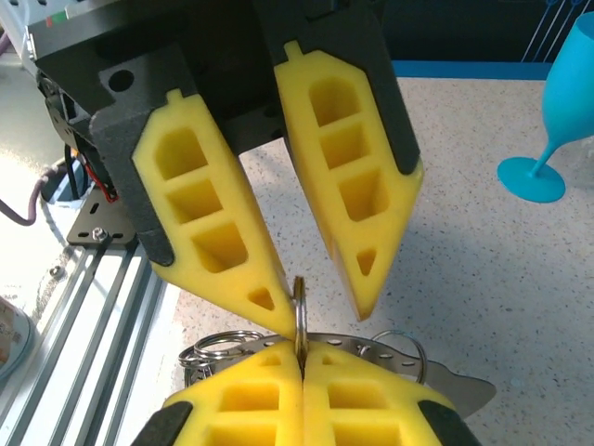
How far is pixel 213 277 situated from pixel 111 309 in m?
0.285

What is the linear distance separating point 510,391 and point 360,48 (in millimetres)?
297

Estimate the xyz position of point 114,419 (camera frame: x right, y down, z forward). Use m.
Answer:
(-0.136, 0.143, 0.267)

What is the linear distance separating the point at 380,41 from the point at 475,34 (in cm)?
62.8

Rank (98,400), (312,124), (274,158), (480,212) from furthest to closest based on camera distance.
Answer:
(274,158), (480,212), (98,400), (312,124)

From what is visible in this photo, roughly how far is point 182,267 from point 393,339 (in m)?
0.258

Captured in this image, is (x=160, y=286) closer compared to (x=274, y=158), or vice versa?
(x=160, y=286)

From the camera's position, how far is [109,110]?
0.085 metres

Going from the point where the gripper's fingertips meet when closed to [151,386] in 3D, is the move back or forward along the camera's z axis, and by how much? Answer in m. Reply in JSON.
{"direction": "forward", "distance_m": 0.187}

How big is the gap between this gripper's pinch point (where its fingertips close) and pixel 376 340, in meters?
0.228

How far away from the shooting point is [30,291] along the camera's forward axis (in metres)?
0.329

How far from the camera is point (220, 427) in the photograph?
0.058 meters

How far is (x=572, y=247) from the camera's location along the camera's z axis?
362 millimetres

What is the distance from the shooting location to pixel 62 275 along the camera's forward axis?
339 mm

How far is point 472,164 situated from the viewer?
0.439 meters

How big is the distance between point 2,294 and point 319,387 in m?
0.379

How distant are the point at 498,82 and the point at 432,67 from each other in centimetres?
10.5

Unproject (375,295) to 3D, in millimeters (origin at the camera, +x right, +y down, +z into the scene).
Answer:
(18, 16, 86)

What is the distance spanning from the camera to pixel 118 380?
0.284 metres

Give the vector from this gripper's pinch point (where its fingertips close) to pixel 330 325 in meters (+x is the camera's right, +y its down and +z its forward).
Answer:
(0.026, 0.050, 0.218)

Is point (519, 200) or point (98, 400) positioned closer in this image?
point (98, 400)

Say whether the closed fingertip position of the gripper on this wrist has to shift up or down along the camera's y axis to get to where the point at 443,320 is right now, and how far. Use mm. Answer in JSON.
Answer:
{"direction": "down", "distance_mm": 46}

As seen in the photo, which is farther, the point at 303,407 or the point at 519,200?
the point at 519,200

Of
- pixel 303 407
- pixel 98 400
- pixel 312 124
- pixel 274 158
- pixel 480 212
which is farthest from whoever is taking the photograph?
pixel 274 158

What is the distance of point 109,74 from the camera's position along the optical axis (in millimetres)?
88

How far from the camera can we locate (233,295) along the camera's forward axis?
0.084 metres

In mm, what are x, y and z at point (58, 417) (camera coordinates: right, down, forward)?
(-178, 141, 266)
